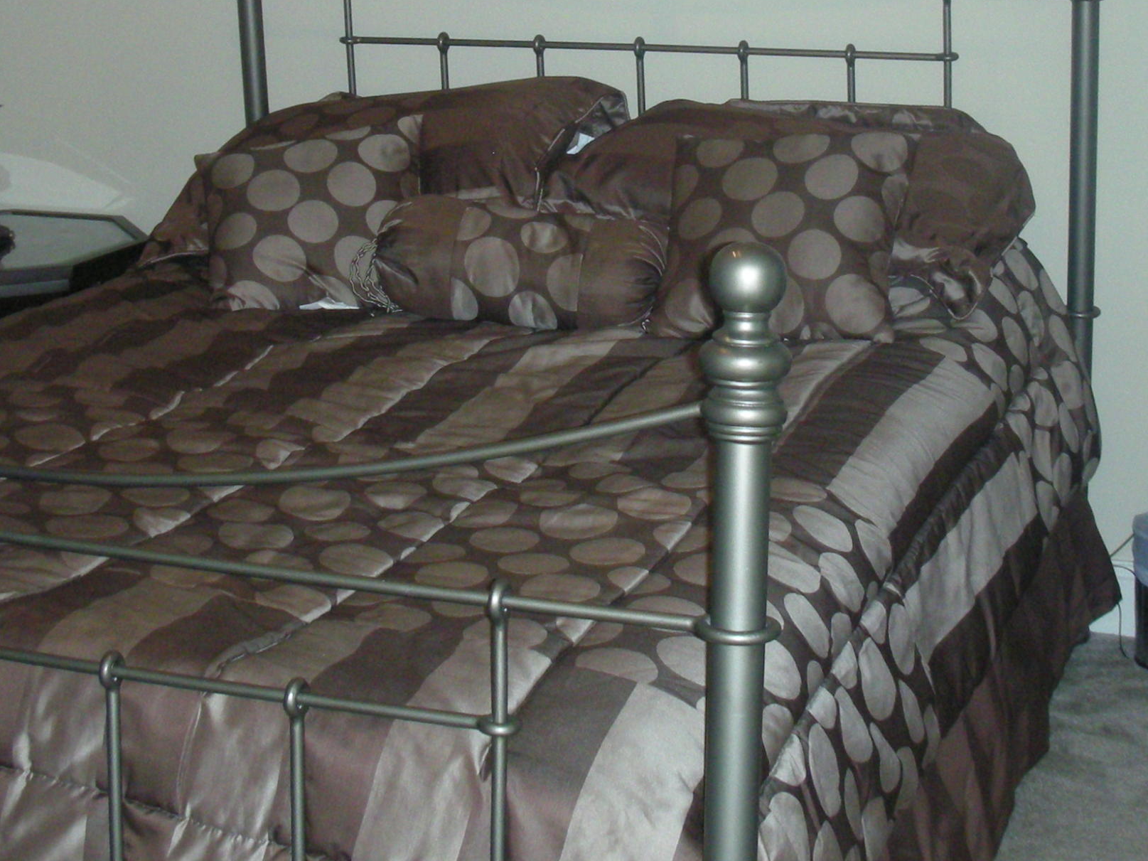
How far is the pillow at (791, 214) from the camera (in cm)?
324.4
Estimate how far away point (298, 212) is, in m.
3.396
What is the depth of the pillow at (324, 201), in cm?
346.6
